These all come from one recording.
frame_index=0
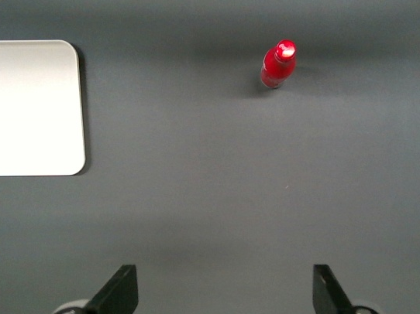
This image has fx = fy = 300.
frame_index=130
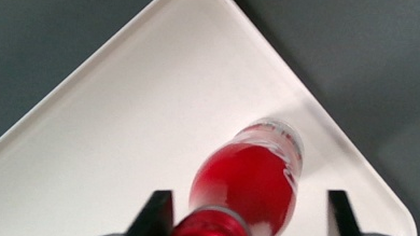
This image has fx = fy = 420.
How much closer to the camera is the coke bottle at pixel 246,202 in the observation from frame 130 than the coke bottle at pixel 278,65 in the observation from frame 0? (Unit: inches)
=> 10.8 inches
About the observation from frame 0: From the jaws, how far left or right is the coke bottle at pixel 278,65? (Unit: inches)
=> right 2.5 inches
